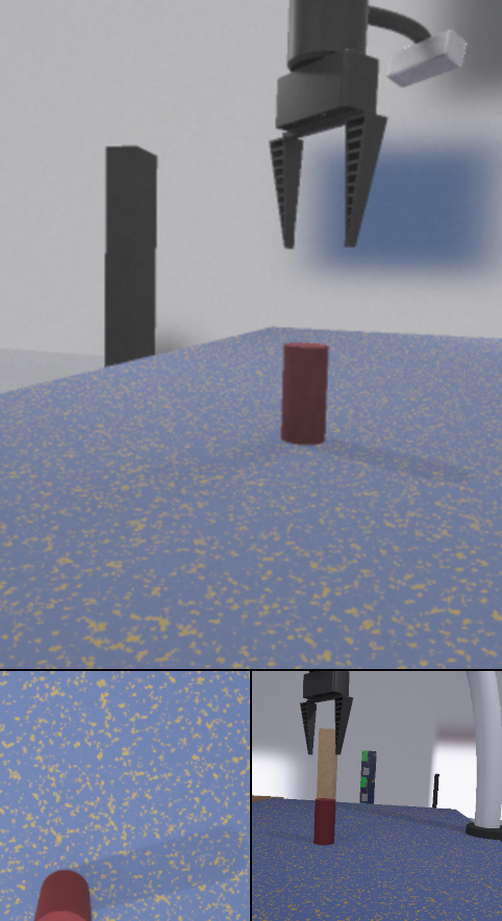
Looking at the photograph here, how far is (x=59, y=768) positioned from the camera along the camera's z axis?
0.305 meters

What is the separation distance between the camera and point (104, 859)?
318 millimetres

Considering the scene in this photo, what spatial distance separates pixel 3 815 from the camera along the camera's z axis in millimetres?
305

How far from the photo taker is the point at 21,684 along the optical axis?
295mm
